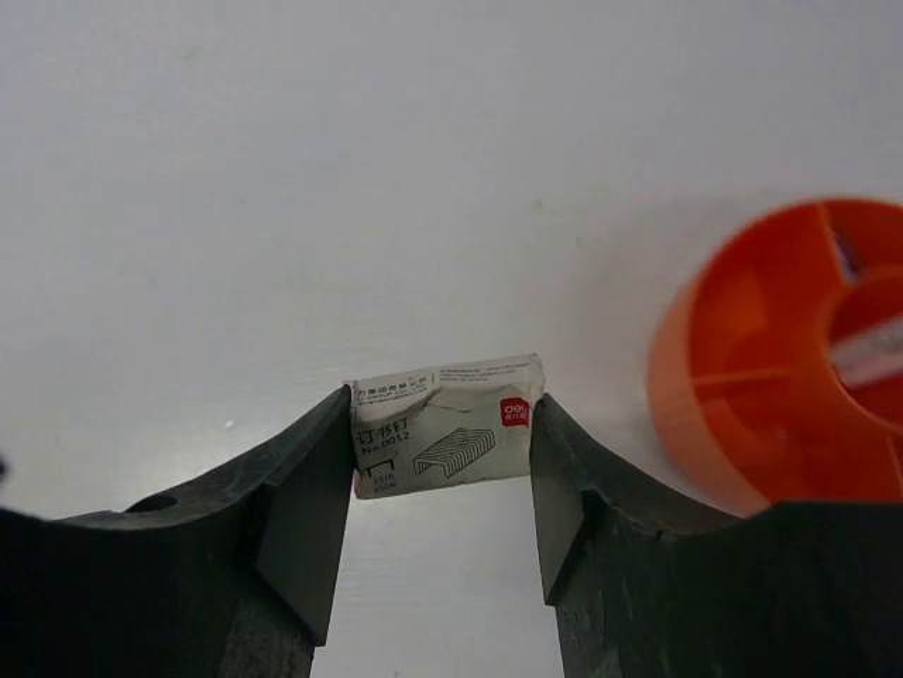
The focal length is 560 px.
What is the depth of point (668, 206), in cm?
35.0
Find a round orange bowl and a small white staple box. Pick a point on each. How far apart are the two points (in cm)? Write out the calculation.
Round orange bowl: at (748, 397), depth ≈ 26.1 cm
Small white staple box: at (445, 425), depth ≈ 13.8 cm
Difference in the image plane ≈ 14.0 cm
Depth difference = 26.1 - 13.8 = 12.3 cm
Total distance = sqrt(difference in the image plane^2 + depth difference^2) = sqrt(14.0^2 + 12.3^2) = 18.6 cm
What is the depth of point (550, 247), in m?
0.347
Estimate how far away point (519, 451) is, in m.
0.141
